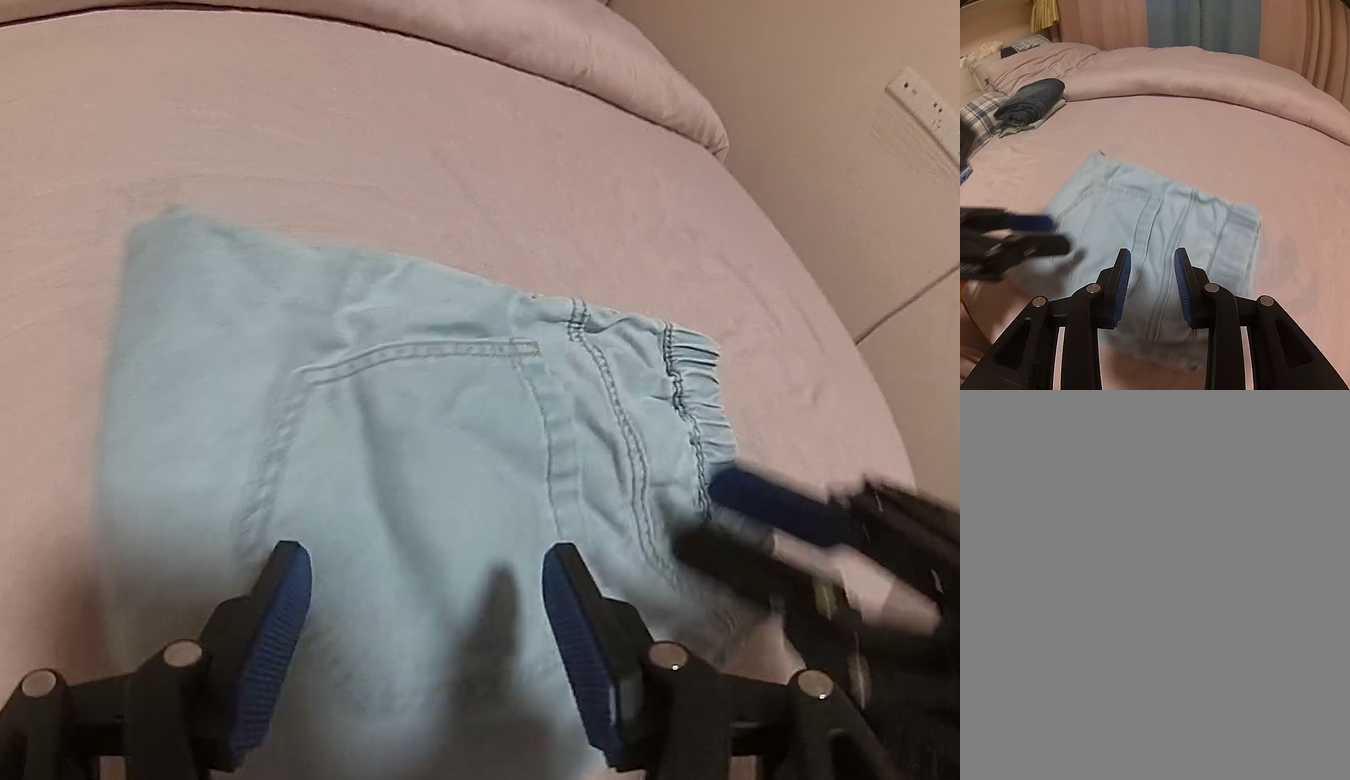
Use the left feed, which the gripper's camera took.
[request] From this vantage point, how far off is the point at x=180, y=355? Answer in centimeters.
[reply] 13.9 centimeters
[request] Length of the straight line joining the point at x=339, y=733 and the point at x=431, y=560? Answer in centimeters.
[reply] 5.5 centimeters
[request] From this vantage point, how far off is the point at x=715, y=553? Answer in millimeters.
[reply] 164 millimeters
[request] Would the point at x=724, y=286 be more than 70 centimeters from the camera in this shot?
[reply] no
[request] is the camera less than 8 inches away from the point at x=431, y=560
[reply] yes
